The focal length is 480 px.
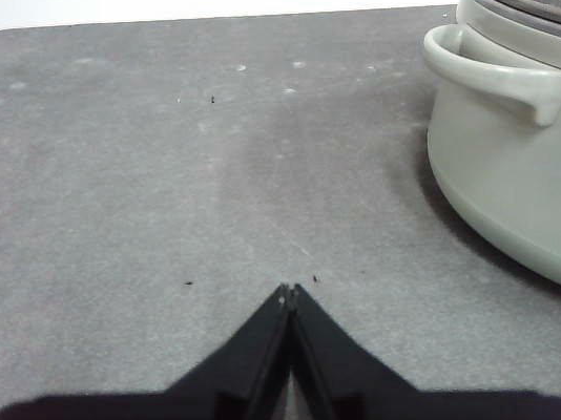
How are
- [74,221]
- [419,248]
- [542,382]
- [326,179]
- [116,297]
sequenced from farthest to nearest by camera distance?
1. [326,179]
2. [74,221]
3. [419,248]
4. [116,297]
5. [542,382]

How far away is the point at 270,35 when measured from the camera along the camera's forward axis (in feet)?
2.004

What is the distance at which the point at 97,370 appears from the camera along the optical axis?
22.8 cm

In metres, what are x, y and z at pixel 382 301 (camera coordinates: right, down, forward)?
(0.055, 0.049, 0.255)

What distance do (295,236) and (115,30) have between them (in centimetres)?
48.8

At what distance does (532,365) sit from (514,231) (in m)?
0.065

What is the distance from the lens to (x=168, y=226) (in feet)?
1.019

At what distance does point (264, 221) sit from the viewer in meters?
0.312

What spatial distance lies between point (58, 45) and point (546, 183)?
23.09 inches

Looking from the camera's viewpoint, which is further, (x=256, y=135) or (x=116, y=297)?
(x=256, y=135)

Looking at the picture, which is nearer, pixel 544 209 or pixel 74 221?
pixel 544 209

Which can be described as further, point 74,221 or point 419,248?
point 74,221

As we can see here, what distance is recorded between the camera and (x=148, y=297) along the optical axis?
262 mm

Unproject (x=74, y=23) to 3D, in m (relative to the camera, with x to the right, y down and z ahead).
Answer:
(-0.288, -0.261, 0.672)

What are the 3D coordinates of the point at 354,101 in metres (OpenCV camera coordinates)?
(0.070, -0.103, 0.449)

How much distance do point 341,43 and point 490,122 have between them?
37.9 centimetres

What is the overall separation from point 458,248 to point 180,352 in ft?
0.558

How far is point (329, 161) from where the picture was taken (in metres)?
0.367

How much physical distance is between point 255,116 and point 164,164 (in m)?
0.104

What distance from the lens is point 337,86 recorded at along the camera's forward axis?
0.476m

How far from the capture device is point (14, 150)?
39.2cm

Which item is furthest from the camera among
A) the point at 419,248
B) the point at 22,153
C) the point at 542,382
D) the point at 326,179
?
the point at 22,153

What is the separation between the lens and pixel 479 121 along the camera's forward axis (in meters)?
0.243
